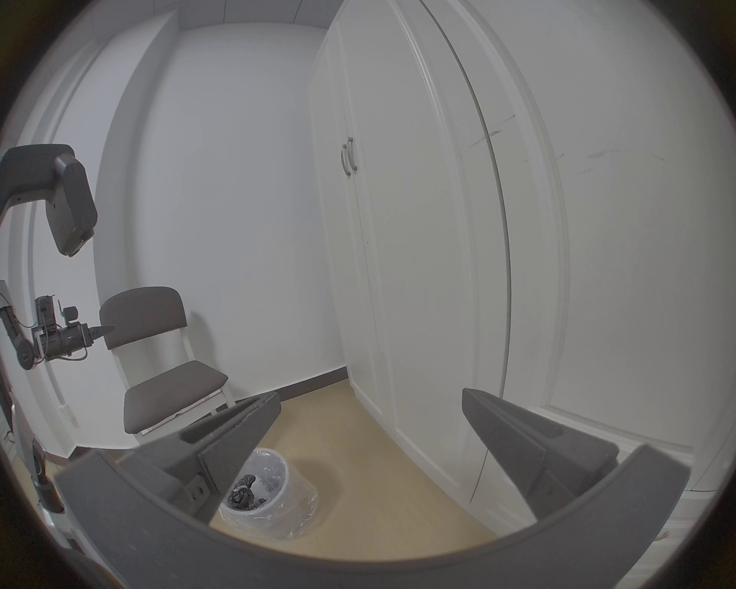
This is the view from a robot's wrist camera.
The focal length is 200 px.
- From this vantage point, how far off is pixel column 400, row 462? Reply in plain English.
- The estimated depth of pixel column 400, row 462 from the camera is 61.2 cm.
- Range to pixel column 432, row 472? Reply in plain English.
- Relative to the camera, pixel column 432, row 472 sits at a depth of 47.3 cm.
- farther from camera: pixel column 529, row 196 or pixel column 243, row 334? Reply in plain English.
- When pixel column 529, row 196 and pixel column 243, row 334 are compared by camera distance, the farther is pixel column 243, row 334.
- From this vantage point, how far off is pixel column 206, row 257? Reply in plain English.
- The camera sees pixel column 206, row 257 at a depth of 81.6 cm.
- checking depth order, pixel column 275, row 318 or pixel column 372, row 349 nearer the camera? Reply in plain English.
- Between pixel column 275, row 318 and pixel column 372, row 349, the one more in the foreground is pixel column 372, row 349.
